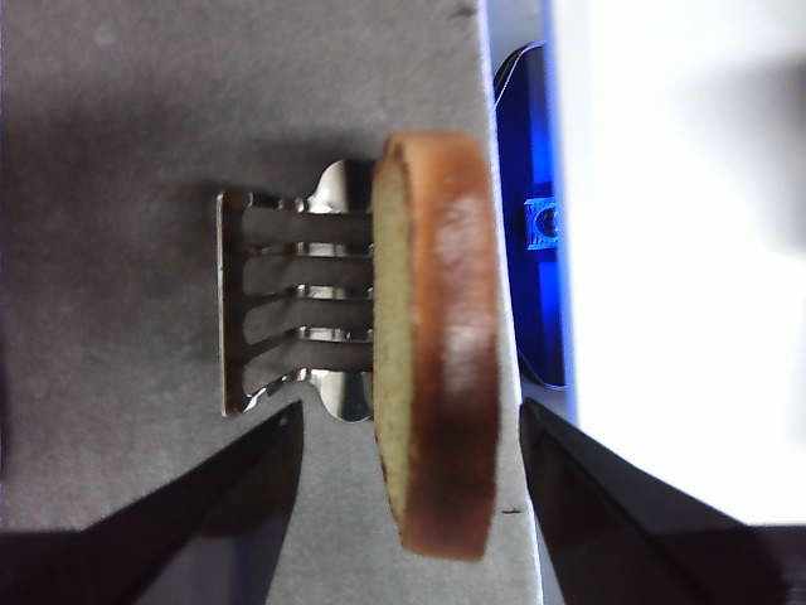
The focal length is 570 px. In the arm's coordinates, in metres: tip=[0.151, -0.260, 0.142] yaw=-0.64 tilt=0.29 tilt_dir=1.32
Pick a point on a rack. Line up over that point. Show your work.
Rack: at (271, 303)
Spot straight below the gripper: (417, 440)
Error right in the picture ≈ -0.068 m
Error up in the picture ≈ 0.021 m
Picture right, in the arm's axes = (cos(yaw), sin(yaw)) = (cos(-0.64), sin(-0.64)) = (0.802, -0.597)
Picture up, in the arm's axes = (-sin(yaw), cos(yaw)) = (0.597, 0.802)
Move = error right × picture right + error up × picture up = -0.068 × (0.802, -0.597) + 0.021 × (0.597, 0.802) = (-0.042, 0.057) m
New position = tip + move = (0.151, -0.260) + (-0.042, 0.057) = (0.109, -0.203) m
Length of the move = √((-0.042)² + 0.057²) = 0.071 m
Lined up before the move (within 0.02 m)? 0.071 ≥ 0.02, so no
